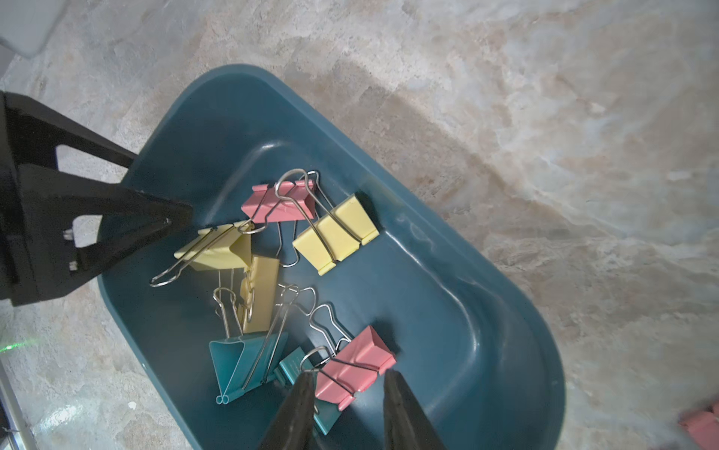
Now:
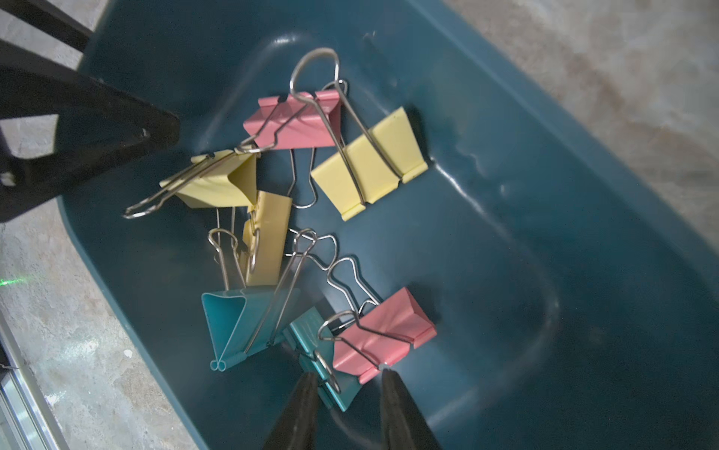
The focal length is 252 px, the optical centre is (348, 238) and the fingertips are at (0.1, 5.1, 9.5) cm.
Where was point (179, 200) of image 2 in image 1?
[187, 265]
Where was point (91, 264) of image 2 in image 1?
[121, 323]
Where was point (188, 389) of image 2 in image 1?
[198, 422]
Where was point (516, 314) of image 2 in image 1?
[452, 341]
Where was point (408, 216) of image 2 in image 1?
[368, 269]
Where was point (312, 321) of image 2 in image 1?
[297, 359]
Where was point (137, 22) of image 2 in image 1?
[167, 147]
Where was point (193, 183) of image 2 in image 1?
[202, 254]
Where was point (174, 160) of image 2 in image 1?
[185, 233]
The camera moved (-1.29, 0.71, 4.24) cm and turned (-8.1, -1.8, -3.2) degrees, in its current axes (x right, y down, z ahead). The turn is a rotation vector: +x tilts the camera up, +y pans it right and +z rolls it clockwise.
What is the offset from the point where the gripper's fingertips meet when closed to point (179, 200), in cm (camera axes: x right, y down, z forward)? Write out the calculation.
In image 1: (187, 265)
Lens distortion: small, but non-square pixels can throw off triangulation
Depth ≈ 16.7 cm
Right of the camera ≈ -11.2 cm
Down from the camera ≈ -2.3 cm
From the fingertips = (right, down, depth) - fingertips = (-11.2, -2.3, 16.7) - (0.1, 5.1, 9.5) = (-11.3, -7.4, 7.2) cm
If I closed now, would that point be between the fingertips? no
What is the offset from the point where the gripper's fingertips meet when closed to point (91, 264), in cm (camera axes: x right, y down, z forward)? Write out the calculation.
In image 1: (121, 323)
Lens distortion: small
Corrected for the turn = (121, 323) rotated by (8.1, 1.8, 3.2) degrees = (139, 272)
Disparity in x = 139 - 91 = 48 px
Pixels from centre = 139 - 348 = -209 px
Depth = (focal length × move right - pixels from centre × move ahead) / disparity = (252 × (-1.29) - (-209) × 4.24) / 48 = (-325.08 - (-886.16)) / 48 = 561.08 / 48 = 11.7 cm
Right of the camera = (x - centre x) × depth / focal length = (91 - 348) × 11.7 / 252 = -11.9 cm
Down from the camera = (y - centre y) × depth / focal length = (264 - 238) × 11.7 / 252 = 1.2 cm
From the fingertips = (right, down, depth) - fingertips = (-11.9, 1.2, 11.7) - (0.1, 5.1, 9.5) = (-12.0, -3.9, 2.2) cm
If I closed now, would that point be between the fingertips? no
